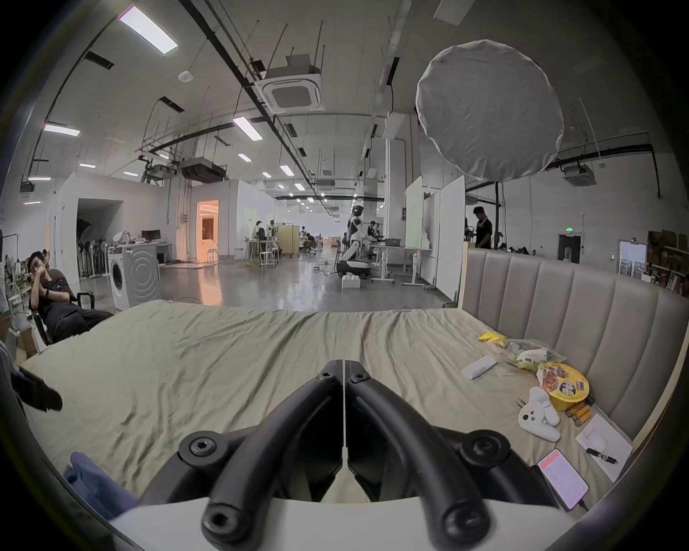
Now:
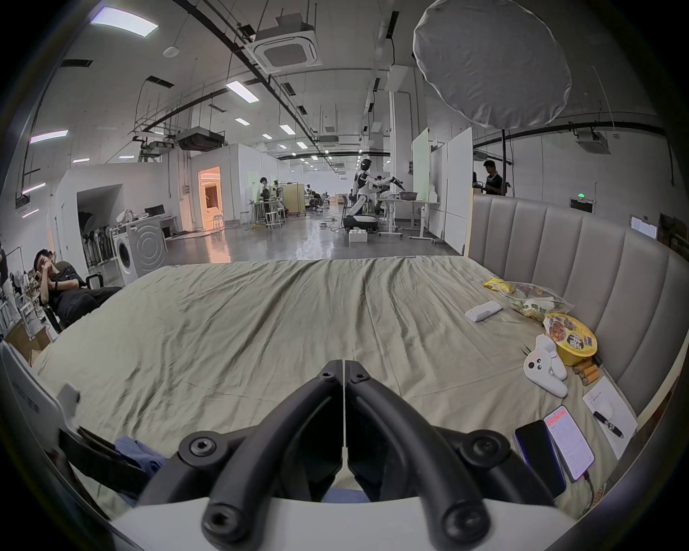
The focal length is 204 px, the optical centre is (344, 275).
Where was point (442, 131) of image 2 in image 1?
[434, 176]
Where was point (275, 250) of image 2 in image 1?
[267, 291]
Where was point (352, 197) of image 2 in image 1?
[346, 242]
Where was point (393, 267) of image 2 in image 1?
[390, 323]
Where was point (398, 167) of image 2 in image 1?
[392, 213]
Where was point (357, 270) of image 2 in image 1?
[354, 326]
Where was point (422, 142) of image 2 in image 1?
[416, 189]
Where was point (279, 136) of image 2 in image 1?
[278, 176]
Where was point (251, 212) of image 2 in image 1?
[245, 249]
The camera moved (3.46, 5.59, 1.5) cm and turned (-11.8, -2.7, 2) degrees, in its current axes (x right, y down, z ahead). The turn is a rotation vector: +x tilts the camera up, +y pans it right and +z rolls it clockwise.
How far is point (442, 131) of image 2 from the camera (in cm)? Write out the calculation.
In image 1: (434, 176)
Lens distortion: too large to triangulate
Estimated depth ≈ 493.4 cm
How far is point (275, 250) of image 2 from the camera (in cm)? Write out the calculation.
In image 1: (267, 291)
Lens distortion: small
Corrected for the turn = (267, 291) rotated by (11.8, 2.7, -2) degrees = (277, 251)
Shift in x = 277 - 275 = 2 px, too small to triangulate
Estimated depth ≈ 338.1 cm
